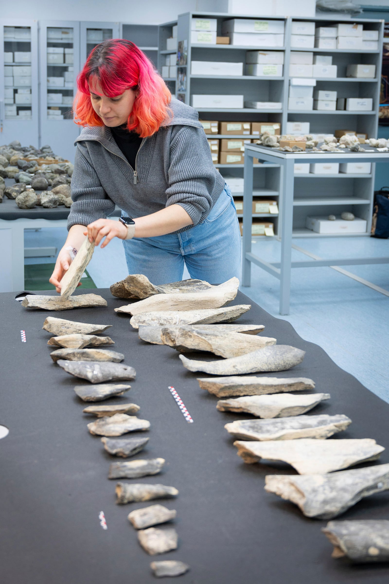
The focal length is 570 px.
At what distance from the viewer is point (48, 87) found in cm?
739

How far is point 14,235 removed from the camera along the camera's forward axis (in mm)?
2936

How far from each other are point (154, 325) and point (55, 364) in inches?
11.5

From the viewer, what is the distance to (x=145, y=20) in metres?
7.52

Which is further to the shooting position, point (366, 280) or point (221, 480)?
point (366, 280)

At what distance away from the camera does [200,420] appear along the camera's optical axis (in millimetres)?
1016

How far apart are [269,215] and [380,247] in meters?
1.15

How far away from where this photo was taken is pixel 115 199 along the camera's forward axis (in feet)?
6.20

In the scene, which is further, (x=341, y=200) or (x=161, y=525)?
(x=341, y=200)

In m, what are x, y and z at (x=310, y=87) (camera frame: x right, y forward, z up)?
(1.19, 5.86, 2.10)

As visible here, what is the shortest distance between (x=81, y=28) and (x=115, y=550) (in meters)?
7.61

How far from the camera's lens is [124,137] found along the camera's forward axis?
5.74 ft

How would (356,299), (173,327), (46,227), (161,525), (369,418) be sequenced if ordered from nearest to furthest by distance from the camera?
(161,525), (369,418), (173,327), (46,227), (356,299)

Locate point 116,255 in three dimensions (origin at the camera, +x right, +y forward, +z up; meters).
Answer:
(-0.70, 5.12, 0.33)

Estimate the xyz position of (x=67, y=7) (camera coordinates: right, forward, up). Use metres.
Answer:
(-1.62, 7.30, 3.64)

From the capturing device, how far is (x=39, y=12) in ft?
23.8

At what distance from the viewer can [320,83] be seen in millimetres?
6137

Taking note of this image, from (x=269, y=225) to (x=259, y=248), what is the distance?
59cm

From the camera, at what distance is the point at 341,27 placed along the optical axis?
18.7ft

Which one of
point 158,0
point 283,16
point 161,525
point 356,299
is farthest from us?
point 158,0

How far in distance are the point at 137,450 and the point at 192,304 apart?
702 millimetres

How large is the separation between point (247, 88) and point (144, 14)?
2399 millimetres

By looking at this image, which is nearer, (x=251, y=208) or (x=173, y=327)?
(x=173, y=327)
